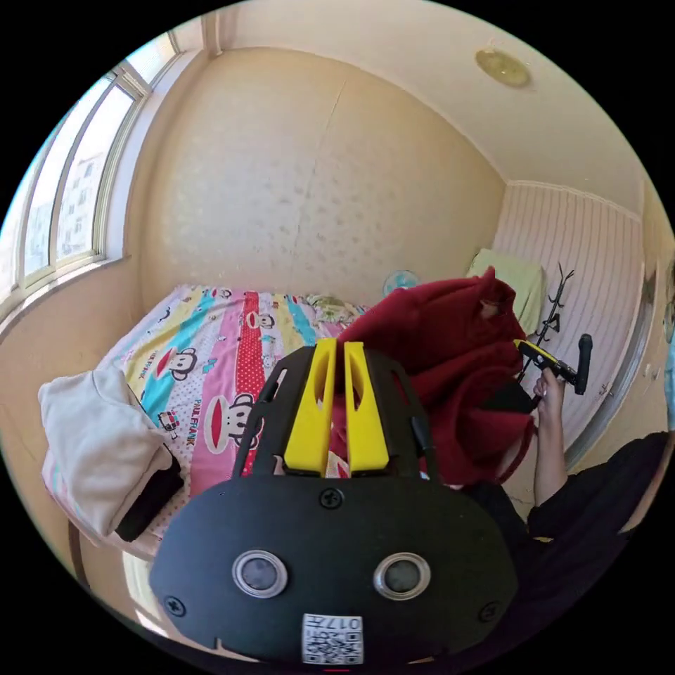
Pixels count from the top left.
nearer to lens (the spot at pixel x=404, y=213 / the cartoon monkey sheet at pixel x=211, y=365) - the cartoon monkey sheet at pixel x=211, y=365
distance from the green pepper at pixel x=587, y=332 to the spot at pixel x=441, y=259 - no green pepper in view
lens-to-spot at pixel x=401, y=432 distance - 0.07 m
